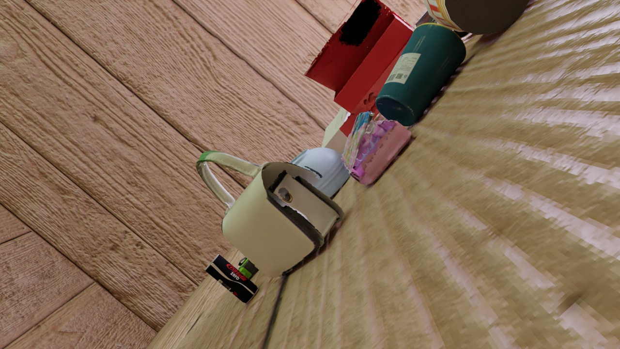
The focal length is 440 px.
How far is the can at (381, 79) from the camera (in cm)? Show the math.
Edge pixels: (398, 54), (372, 103)
Actual span ≈ 12.9 cm
Apparent span = √((398 − 372)² + (103 − 54)²) = 55 px
Depth = focal length × actual span ÷ apparent span = 440 × 12.9 ÷ 55 = 103.2 cm
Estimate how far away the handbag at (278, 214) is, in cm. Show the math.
Edge pixels: (207, 151), (295, 266)
Actual span ≈ 17.7 cm
Apparent span = √((295 − 207)² + (266 − 151)²) = 145 px
Depth = focal length × actual span ÷ apparent span = 440 × 17.7 ÷ 145 = 53.7 cm
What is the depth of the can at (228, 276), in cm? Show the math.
Edge pixels: (211, 261), (253, 296)
Actual span ≈ 8.2 cm
Apparent span = √((253 − 211)² + (296 − 261)²) = 55 px
Depth = focal length × actual span ÷ apparent span = 440 × 8.2 ÷ 55 = 65.6 cm
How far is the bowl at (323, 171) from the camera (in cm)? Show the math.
Edge pixels: (305, 149), (342, 187)
Actual span ≈ 9.1 cm
Apparent span = √((342 − 305)² + (187 − 149)²) = 53 px
Depth = focal length × actual span ÷ apparent span = 440 × 9.1 ÷ 53 = 75.5 cm
